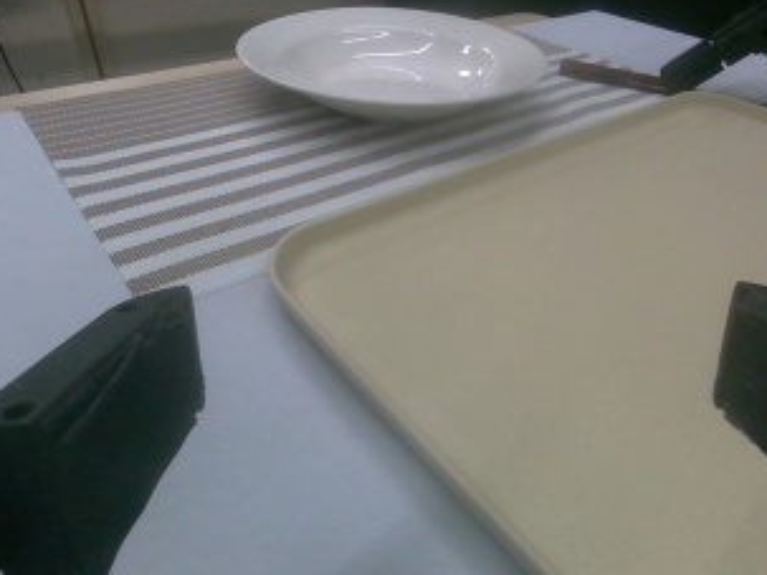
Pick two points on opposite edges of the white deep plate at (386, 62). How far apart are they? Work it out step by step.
True size ≈ 20.1 cm
Edges: (246, 63), (545, 63)
Size in pixels = 545 − 246 = 299 px
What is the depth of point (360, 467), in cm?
16.6
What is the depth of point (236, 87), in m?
0.397
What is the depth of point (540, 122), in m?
0.381
